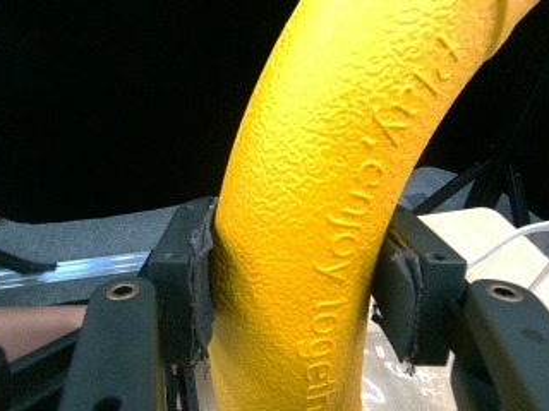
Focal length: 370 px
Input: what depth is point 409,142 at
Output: That's 7.5 cm.
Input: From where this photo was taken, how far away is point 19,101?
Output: About 103.4 cm from the camera.
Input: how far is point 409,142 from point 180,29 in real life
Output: That's roughly 107.0 cm.
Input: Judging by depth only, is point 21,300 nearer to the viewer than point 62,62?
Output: no
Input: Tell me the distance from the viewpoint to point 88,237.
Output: The depth is 145.5 cm.
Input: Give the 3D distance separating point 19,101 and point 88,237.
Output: Roughly 59.9 cm in a straight line.
